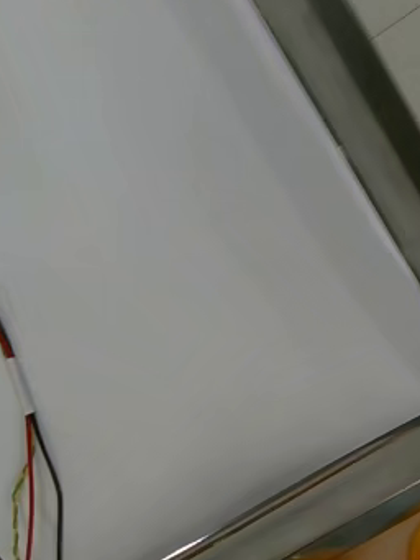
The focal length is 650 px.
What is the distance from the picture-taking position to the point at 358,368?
0.837ft

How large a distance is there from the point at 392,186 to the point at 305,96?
0.046 m

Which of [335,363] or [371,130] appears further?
[335,363]

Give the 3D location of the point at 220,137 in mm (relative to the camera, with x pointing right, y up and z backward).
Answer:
(4, 52, -244)

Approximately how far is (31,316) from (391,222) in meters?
0.144

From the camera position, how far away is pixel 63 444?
0.875ft

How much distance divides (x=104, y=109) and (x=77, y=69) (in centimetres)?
1.6

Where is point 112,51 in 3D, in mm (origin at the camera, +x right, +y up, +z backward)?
(-35, 82, -241)

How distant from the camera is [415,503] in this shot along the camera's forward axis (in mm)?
233

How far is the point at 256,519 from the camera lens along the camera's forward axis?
0.264 metres

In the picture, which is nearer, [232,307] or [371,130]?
[371,130]

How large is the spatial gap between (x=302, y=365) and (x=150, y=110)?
11.3 centimetres

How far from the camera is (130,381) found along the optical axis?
26.1cm

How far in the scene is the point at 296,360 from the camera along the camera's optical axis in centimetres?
25.6

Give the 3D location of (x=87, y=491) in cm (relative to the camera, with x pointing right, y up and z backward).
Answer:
(-5.2, -9.0, -26.9)

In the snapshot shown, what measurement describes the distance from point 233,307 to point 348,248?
50 millimetres

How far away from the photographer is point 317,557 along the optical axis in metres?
0.240

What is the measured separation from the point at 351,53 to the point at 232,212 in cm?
7.1

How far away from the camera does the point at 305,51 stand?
0.230 meters

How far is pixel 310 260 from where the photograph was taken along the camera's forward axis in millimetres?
250
